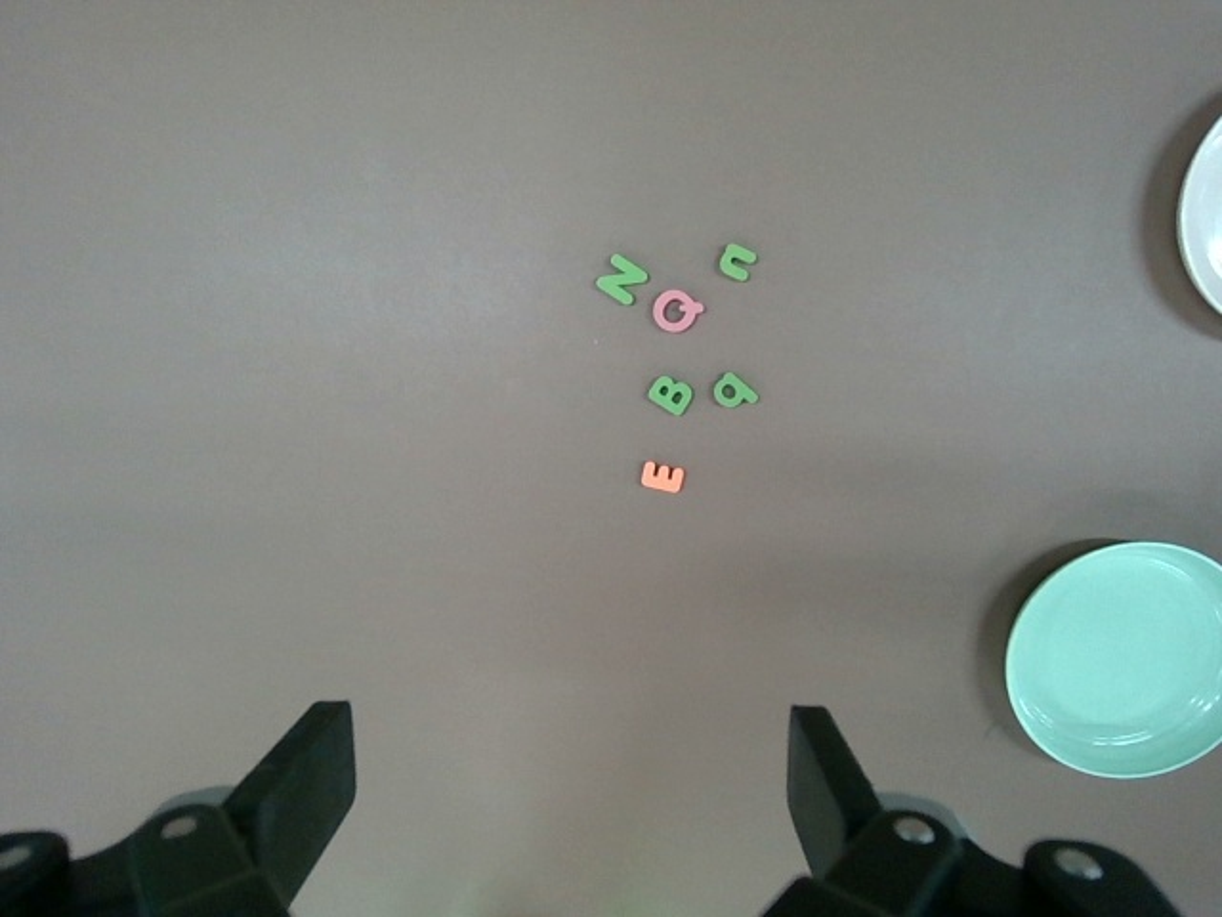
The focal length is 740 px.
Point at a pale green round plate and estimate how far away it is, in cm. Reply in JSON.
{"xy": [1114, 654], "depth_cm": 60.4}
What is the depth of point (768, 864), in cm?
65.5
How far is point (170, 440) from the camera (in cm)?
62.3
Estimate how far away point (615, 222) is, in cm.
57.7
